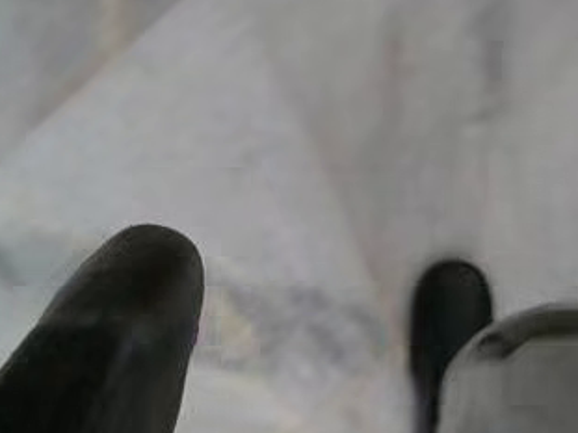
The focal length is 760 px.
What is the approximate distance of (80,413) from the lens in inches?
2.56

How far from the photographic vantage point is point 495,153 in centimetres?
61.4

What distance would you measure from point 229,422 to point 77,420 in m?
0.572

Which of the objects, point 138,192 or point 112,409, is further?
point 138,192

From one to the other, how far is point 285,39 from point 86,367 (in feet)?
1.879

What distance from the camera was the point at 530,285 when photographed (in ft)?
2.007

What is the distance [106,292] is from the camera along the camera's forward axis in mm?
85

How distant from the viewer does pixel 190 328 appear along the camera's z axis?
10.0cm

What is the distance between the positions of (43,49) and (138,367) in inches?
23.46

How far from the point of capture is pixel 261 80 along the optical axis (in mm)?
621

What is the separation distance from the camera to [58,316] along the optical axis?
0.079 metres

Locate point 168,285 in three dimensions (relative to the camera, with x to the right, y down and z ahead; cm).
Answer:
(-1.4, 0.8, 9.2)

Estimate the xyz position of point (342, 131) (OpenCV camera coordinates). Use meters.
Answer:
(0.045, -0.069, 0.618)

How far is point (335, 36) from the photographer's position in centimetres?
62.0

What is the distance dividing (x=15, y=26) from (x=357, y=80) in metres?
0.271

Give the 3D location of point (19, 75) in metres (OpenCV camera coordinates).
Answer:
(-0.210, -0.110, 0.627)

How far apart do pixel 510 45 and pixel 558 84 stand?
52mm

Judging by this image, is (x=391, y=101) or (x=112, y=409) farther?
(x=391, y=101)

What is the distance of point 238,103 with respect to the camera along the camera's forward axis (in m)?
0.621

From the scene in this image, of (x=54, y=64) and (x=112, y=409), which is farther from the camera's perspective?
(x=54, y=64)

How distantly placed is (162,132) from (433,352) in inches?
11.03
